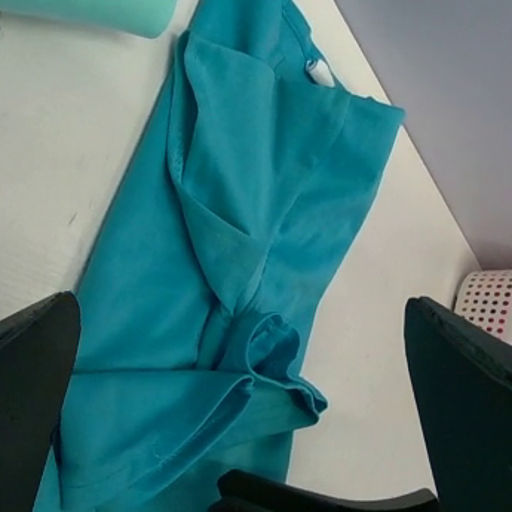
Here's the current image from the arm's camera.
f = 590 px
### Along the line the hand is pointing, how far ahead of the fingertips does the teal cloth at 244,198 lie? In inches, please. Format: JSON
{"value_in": 5.1}

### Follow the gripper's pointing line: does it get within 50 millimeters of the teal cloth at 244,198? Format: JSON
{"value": false}

